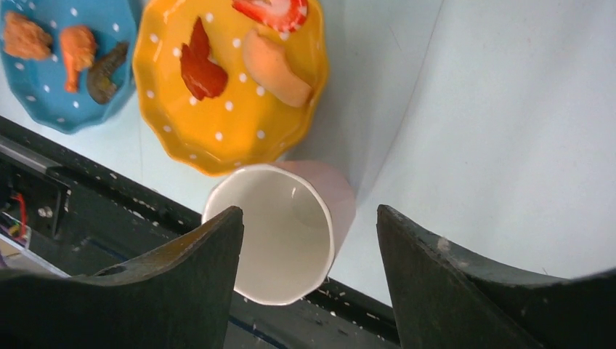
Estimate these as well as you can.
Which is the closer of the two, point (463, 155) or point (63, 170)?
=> Point (463, 155)
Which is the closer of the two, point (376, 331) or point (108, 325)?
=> Point (108, 325)
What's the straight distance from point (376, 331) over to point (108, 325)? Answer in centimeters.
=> Roughly 27 cm
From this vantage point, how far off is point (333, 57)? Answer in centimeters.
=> Roughly 27 cm
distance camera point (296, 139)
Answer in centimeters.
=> Roughly 26 cm
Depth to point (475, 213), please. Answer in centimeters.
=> Roughly 25 cm
